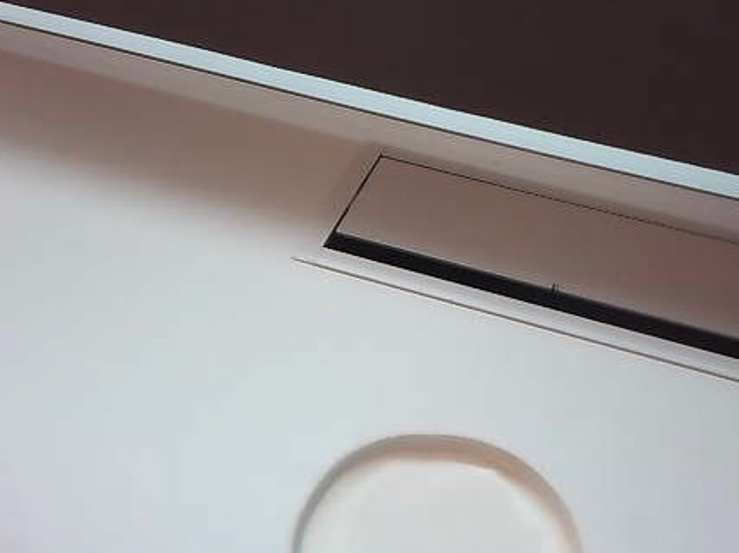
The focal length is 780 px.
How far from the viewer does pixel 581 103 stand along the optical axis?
45.2 centimetres

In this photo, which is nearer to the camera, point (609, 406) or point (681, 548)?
point (681, 548)

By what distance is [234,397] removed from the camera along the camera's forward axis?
345mm

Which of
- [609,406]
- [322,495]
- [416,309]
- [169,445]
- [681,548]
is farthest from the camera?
[416,309]

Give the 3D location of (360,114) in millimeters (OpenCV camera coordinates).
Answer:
(-6, -105, 514)

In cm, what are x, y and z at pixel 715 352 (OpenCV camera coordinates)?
(16.9, 3.7, 37.4)

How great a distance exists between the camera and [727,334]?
0.384m

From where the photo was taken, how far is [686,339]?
38.0 centimetres

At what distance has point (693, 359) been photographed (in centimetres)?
37.0

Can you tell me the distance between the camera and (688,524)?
305 mm

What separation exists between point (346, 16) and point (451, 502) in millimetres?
380

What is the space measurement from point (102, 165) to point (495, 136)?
0.238 m

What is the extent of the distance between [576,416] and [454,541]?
22.2cm

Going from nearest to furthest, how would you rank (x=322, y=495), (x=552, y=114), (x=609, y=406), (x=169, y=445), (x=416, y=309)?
(x=322, y=495)
(x=169, y=445)
(x=609, y=406)
(x=416, y=309)
(x=552, y=114)

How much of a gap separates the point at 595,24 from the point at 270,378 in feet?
0.833

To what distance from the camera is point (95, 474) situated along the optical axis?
12.33 inches

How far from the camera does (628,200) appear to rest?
0.460 metres

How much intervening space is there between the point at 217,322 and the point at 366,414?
89mm

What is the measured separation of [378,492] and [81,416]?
0.227 meters

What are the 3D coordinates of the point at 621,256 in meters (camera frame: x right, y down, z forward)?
(0.138, -0.011, 0.423)

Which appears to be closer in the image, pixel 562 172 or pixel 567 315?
pixel 567 315

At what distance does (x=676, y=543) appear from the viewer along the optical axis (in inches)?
11.76

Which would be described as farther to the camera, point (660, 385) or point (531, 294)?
point (531, 294)
